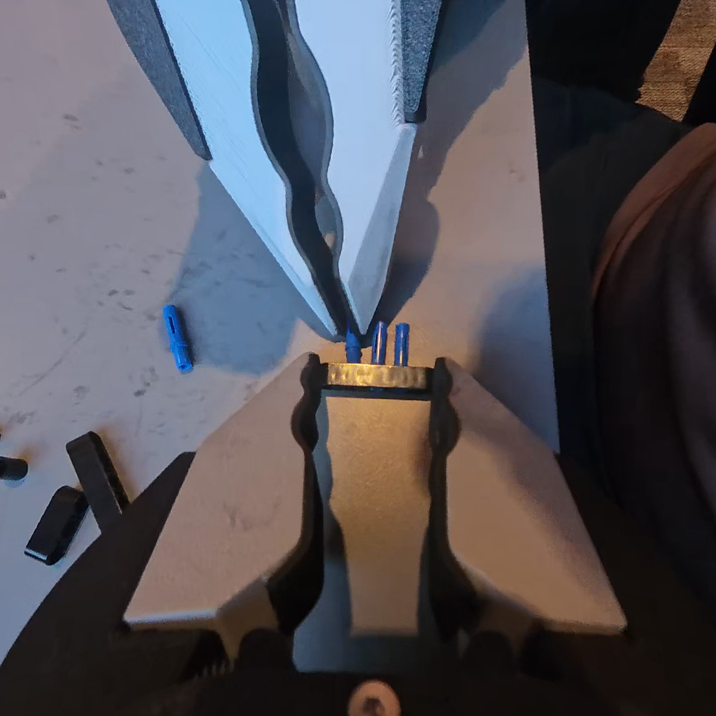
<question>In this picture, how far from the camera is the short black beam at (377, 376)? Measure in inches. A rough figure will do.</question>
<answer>It's about 6 in away.</answer>
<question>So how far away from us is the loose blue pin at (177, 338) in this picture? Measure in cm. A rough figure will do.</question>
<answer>About 16 cm from the camera.</answer>
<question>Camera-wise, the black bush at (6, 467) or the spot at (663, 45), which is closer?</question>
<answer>I'd say the black bush at (6, 467).</answer>
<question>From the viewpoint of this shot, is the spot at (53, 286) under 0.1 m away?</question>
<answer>nope</answer>
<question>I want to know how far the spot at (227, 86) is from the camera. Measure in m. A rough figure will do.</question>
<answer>About 0.13 m from the camera.</answer>
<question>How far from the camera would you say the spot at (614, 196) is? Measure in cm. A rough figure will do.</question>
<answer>Roughly 28 cm.</answer>
